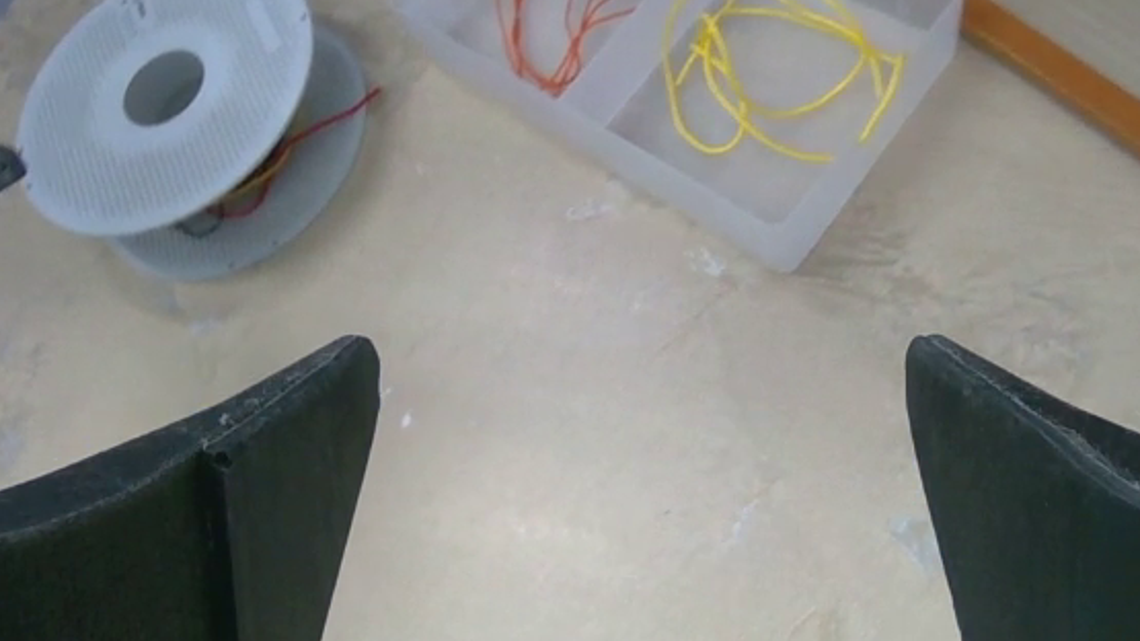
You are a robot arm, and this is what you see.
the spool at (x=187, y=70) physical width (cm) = 18.2
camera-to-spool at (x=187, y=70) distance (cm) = 55.7
